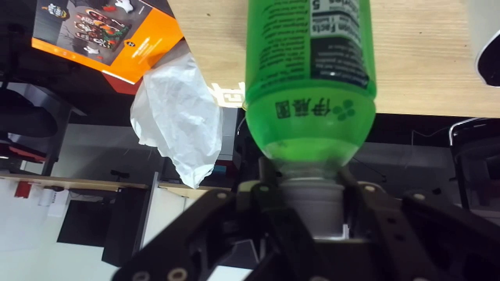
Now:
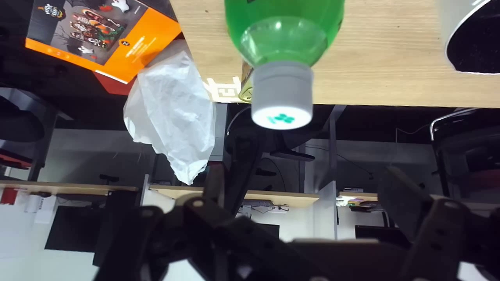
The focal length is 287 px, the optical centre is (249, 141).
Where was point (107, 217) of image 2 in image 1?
[116, 214]
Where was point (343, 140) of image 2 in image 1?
hidden
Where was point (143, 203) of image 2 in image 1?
[152, 199]
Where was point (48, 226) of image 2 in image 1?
[60, 219]
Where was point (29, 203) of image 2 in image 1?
[43, 196]
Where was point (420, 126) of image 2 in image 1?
[438, 129]
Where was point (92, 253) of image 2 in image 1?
[101, 248]
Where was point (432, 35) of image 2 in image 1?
[458, 42]
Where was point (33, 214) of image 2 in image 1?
[46, 208]
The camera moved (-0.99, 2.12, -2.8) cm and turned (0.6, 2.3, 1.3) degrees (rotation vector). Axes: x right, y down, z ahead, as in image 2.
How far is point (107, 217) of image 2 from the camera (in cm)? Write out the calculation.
Match in image 1: (116, 214)
Lens distortion: small
Without the rotation = (116, 214) rotated by (-0.6, -2.3, -1.3) degrees = (103, 222)
Parallax in y = 222 − 217 = 5 px, too small to triangulate
Depth by eye ≈ 185.8 cm
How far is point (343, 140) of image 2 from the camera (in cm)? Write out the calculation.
Match in image 1: hidden, so can't triangulate
Depth by eye ≈ 293.6 cm
